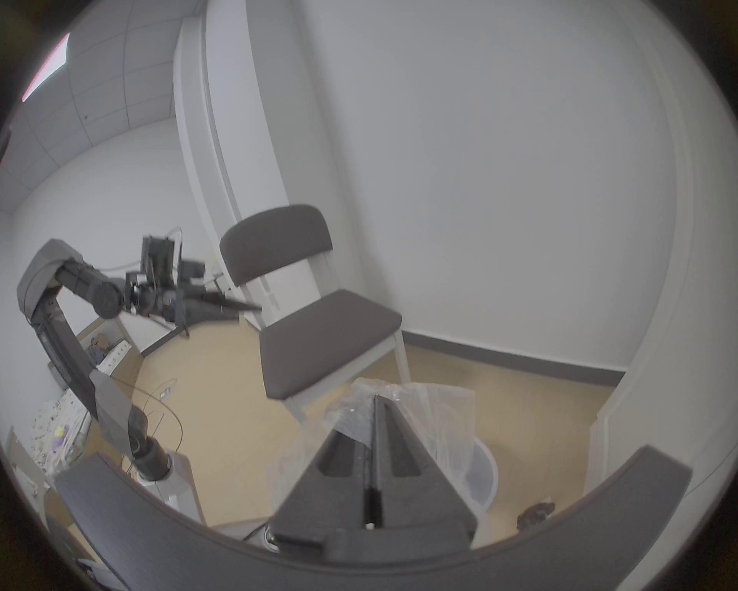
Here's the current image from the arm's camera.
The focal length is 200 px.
The spot at pixel 241,203 has a depth from the camera of 37.0 in.
Ranking the spot at pixel 504,199 and the spot at pixel 311,131 by depth, the farther comes out as the spot at pixel 311,131.
The camera is separated from the spot at pixel 444,203 by 23.8 in.
In this image, the depth of the spot at pixel 537,267 is roughly 19.7 in.
From where the picture was taken, the spot at pixel 253,345 is about 58.0 in away.
